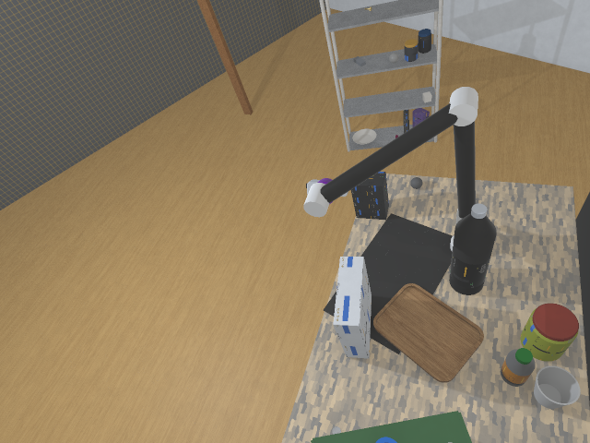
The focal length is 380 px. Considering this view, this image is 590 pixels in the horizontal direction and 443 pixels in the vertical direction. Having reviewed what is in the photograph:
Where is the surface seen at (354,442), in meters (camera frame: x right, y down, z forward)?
(0.113, 0.419, 0.717)

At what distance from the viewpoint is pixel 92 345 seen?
232.6cm

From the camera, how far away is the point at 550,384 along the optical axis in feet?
2.77

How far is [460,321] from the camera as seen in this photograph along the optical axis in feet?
3.21

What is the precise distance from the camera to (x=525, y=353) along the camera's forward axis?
788 mm

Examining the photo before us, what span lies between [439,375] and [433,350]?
0.06 metres

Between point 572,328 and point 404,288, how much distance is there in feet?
1.28

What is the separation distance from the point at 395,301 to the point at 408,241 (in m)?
0.21

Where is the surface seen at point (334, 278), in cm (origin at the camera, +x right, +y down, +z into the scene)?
(22.8, 33.0, 219.9)

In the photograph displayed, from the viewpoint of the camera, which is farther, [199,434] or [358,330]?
[199,434]

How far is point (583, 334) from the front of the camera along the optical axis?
2.938ft

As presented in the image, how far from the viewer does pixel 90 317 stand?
2471mm

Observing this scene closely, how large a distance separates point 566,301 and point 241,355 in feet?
5.10

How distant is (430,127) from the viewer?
0.76 metres

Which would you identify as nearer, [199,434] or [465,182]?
[465,182]

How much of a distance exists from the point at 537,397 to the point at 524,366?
91 mm

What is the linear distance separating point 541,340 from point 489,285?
22.5cm

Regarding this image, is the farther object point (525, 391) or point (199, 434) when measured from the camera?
point (199, 434)

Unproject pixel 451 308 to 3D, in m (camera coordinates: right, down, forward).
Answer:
(0.413, 0.230, 0.998)

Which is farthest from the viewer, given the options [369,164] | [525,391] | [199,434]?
[199,434]

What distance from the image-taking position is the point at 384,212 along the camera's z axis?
48.04 inches

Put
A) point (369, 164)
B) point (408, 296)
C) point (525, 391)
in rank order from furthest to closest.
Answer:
point (408, 296)
point (525, 391)
point (369, 164)

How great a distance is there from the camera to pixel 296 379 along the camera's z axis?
188.9cm
